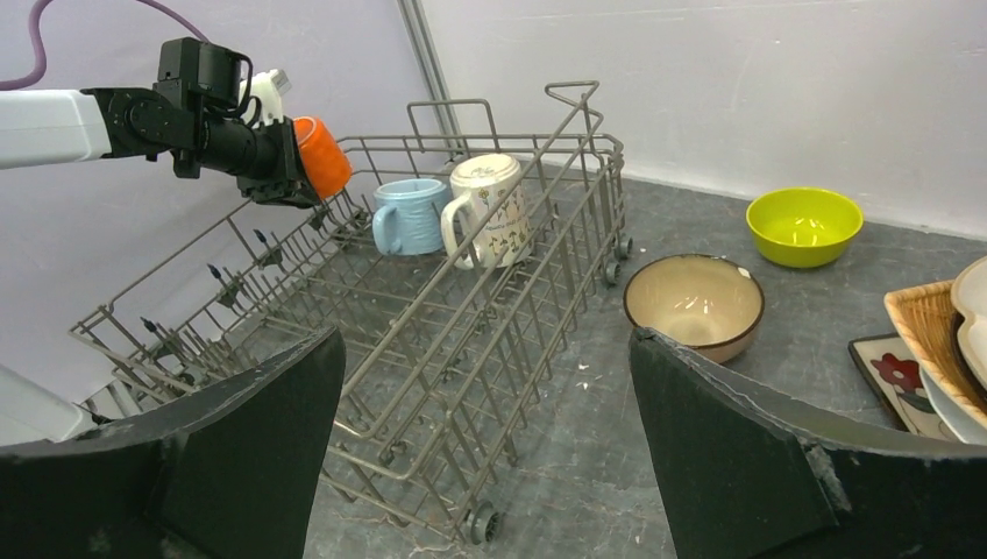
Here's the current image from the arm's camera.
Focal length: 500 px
(1) Quick one: lateral offset from the jaws to the tan bowl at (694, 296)? Round it.
Solution: right 9 inches
(2) Is the gripper going to be short of the tan bowl even after moving 4 inches in the direction it points?
Solution: yes
